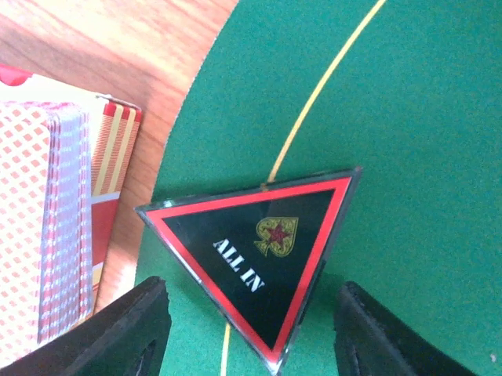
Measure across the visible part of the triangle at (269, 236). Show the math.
Real size ≈ 5.4 cm
Edges: (205, 290), (348, 170)
Size in pixels = √((348 − 205)² + (290 − 170)²) = 187 px
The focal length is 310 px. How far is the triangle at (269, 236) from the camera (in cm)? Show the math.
Depth = focal length × real size / size in pixels = 310 × 5.4 / 187 = 9.0 cm
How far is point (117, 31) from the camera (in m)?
0.103
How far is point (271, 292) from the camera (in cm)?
8.9
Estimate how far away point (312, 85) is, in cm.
9.1
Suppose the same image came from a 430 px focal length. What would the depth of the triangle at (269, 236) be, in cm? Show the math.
Depth = focal length × real size / size in pixels = 430 × 5.4 / 187 = 12.4 cm
